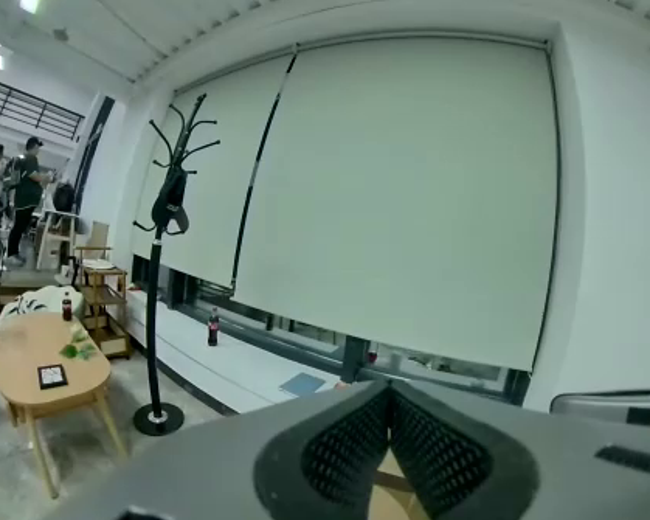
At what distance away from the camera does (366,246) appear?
114.2 centimetres

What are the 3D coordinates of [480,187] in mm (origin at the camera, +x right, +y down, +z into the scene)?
(705, -356, 909)

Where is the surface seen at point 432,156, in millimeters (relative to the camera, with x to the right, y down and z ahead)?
(506, -528, 1022)

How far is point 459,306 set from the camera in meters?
0.92

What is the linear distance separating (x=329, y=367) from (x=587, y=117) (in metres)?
1.85

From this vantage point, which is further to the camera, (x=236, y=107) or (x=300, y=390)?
(x=236, y=107)

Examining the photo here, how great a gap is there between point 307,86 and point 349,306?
144.8 centimetres

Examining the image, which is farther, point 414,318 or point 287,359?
point 287,359

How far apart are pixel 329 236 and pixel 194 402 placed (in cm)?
138.5

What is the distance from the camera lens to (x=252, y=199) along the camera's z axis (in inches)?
59.59

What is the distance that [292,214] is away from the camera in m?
1.36

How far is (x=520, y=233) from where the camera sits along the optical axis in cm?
81.2

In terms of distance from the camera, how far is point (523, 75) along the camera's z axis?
80.5 cm

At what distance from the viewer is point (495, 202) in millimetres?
873

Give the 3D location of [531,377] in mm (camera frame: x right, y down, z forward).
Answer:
(939, 575, 750)

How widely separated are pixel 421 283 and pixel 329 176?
0.75 m

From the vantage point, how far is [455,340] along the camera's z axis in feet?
3.00

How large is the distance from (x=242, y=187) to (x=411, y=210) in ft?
3.66

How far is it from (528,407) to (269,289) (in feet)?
4.95

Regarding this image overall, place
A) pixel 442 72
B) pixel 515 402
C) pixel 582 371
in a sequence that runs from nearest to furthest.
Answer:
1. pixel 582 371
2. pixel 515 402
3. pixel 442 72

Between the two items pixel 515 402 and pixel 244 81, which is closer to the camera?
pixel 515 402

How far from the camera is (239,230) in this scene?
1.54 meters

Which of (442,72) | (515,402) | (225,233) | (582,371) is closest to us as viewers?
(582,371)
